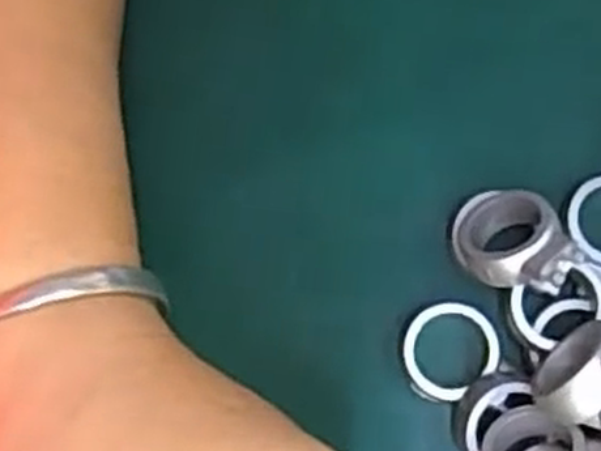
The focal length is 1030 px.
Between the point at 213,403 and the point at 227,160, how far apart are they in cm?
10.2

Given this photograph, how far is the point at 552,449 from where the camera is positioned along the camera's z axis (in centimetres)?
25.9

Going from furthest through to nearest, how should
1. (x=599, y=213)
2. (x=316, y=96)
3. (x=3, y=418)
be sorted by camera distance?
1. (x=316, y=96)
2. (x=599, y=213)
3. (x=3, y=418)

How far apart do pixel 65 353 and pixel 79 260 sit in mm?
22

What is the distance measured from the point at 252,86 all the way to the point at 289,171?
30 mm

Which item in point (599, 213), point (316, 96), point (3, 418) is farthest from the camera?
point (316, 96)

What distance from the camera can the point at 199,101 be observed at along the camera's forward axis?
0.306 meters

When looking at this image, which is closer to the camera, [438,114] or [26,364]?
[26,364]

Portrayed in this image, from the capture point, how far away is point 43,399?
8.10 inches

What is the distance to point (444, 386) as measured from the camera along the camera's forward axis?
271mm

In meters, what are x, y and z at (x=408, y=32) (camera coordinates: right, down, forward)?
(0.032, -0.058, 0.305)

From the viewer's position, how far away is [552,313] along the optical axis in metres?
0.273

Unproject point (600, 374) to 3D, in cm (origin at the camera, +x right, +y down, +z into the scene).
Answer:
(6.9, 3.4, 23.2)

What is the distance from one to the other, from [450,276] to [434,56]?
6.7 cm

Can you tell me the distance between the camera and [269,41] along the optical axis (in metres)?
0.311

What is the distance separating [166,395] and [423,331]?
8.5 cm

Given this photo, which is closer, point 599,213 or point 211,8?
point 599,213

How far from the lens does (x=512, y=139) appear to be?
0.285 metres

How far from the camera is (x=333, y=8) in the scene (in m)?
0.311

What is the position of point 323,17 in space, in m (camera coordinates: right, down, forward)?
(0.007, -0.063, 0.310)

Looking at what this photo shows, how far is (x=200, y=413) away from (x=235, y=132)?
112 mm

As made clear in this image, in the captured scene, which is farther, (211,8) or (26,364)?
(211,8)

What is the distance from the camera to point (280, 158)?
0.299 meters
